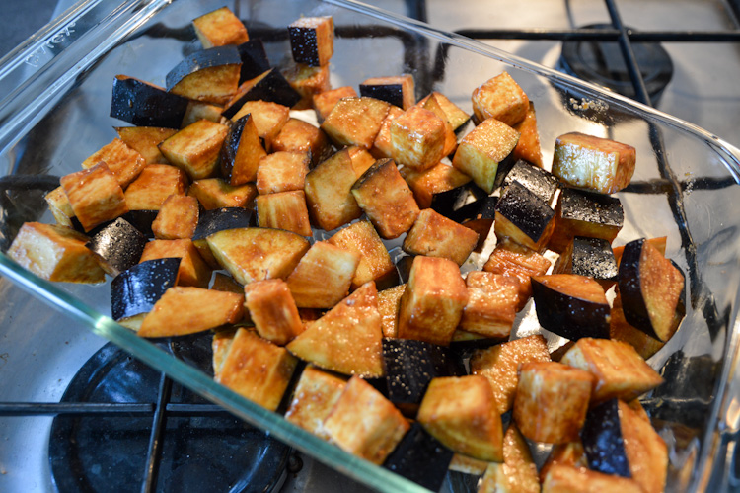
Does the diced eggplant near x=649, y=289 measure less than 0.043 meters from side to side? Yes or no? Yes
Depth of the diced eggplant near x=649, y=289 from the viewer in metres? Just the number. 0.263
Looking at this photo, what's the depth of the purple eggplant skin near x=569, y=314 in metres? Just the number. 0.261
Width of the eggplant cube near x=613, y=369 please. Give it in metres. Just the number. 0.022
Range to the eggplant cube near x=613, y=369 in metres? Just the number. 0.237
